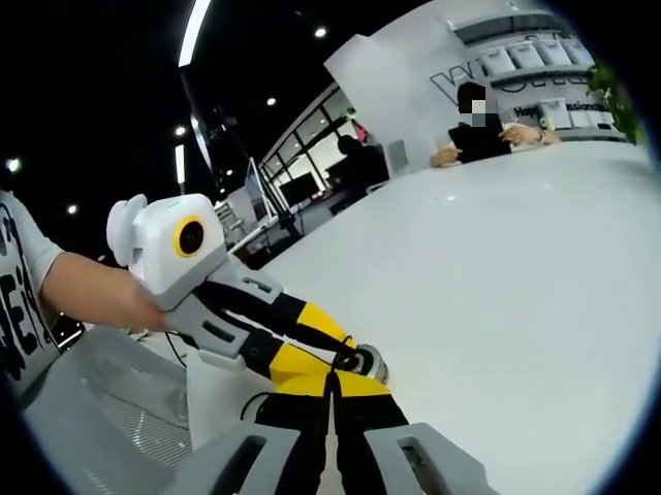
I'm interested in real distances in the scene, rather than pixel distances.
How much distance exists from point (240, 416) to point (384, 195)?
2.361 ft

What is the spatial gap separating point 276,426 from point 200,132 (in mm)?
686

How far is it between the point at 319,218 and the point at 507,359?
1.887 meters

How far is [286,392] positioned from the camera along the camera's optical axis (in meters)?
0.077

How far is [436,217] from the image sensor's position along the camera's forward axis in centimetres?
33.4

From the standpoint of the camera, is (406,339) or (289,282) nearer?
(406,339)

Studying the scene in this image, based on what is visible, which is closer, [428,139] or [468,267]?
[468,267]

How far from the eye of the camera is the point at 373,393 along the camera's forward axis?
0.077 meters

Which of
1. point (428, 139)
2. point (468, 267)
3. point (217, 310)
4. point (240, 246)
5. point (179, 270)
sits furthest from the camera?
point (428, 139)

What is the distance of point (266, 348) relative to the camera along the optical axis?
4.98 inches

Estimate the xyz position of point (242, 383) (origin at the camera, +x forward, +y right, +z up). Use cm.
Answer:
(20.4, -10.2, -13.6)

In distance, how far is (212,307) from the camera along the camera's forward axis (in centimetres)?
15.8

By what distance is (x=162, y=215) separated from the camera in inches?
4.16

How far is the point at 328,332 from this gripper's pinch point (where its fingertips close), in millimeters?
27

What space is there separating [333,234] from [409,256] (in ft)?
1.066

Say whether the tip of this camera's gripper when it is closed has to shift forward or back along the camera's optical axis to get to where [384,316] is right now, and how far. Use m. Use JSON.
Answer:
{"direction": "forward", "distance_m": 0.073}

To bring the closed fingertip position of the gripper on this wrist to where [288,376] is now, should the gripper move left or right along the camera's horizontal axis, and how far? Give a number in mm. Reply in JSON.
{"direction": "left", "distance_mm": 31}

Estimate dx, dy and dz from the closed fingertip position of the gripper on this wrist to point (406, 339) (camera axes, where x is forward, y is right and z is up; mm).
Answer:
(34, 55, 0)

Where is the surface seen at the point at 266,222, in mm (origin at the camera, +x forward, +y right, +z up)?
(703, -221, 135)

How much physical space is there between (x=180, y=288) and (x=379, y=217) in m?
0.454

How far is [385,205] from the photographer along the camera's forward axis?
566 millimetres

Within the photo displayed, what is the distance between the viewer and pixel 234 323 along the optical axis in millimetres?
140

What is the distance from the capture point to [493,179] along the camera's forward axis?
344 millimetres

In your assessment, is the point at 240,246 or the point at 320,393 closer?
the point at 320,393

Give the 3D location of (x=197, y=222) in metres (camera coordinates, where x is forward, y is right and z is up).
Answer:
(0.127, -0.092, 0.028)

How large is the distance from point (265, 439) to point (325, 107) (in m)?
3.124

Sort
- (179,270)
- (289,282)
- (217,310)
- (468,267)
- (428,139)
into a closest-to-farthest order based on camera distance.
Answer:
(179,270)
(217,310)
(468,267)
(289,282)
(428,139)
